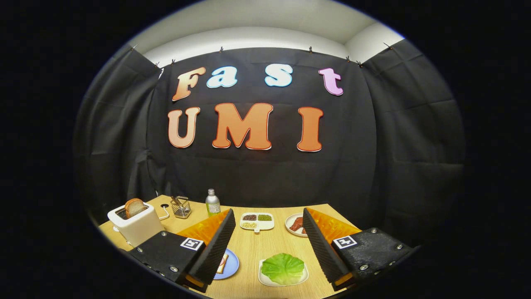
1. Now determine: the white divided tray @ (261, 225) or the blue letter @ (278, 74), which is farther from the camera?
The blue letter.
